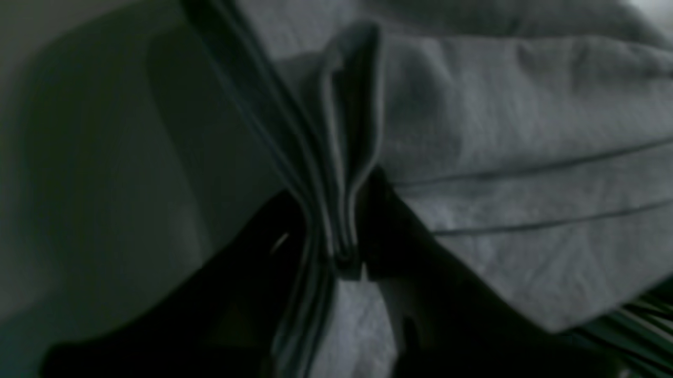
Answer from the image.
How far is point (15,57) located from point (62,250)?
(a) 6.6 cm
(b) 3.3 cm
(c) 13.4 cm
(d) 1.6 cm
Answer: a
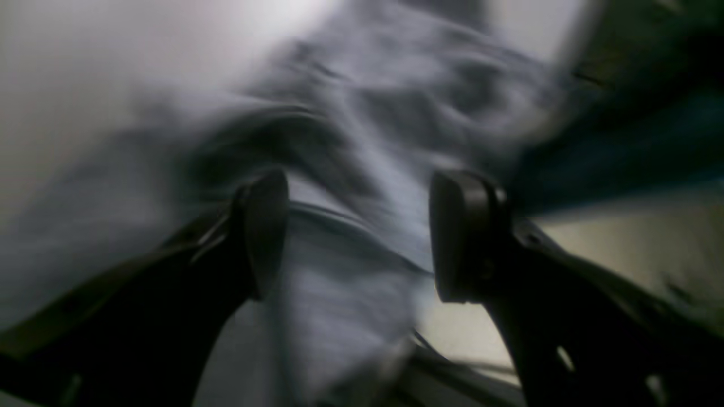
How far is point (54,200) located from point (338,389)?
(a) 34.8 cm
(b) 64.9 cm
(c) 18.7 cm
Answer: c
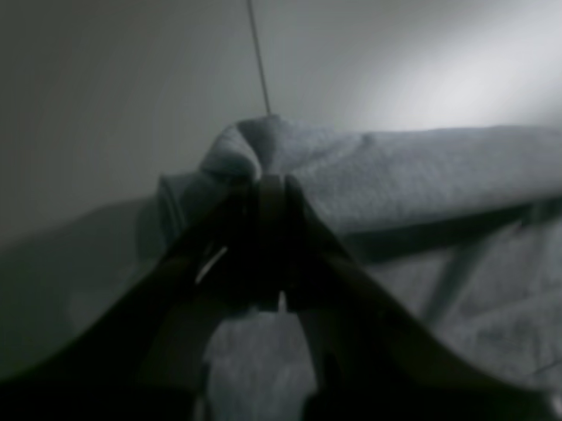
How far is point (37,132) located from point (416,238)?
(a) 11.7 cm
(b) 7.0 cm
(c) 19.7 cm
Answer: c
